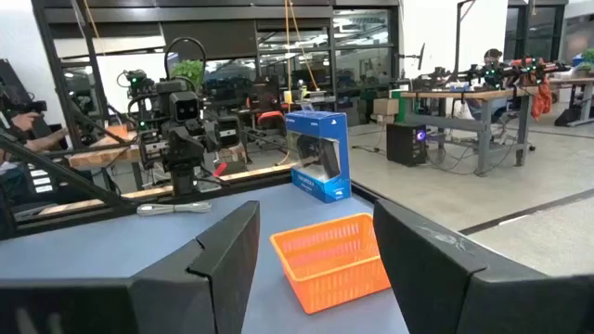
- the point at (x=195, y=187) observed depth: 29 inches
- the point at (x=367, y=206) to the point at (x=411, y=34) dist: 187 inches
- Distance (the point at (x=484, y=197), the point at (x=173, y=141)): 106 inches
- camera depth of the point at (x=484, y=197): 99 inches
- nearest to cam (the point at (x=437, y=303)|the point at (x=457, y=109)): The point at (x=437, y=303)
- the point at (x=367, y=206) vs the point at (x=411, y=34) closest: The point at (x=367, y=206)
- the point at (x=173, y=141) range from camera: 21 inches
- est. distance the point at (x=195, y=187) to the point at (x=437, y=303): 28 inches
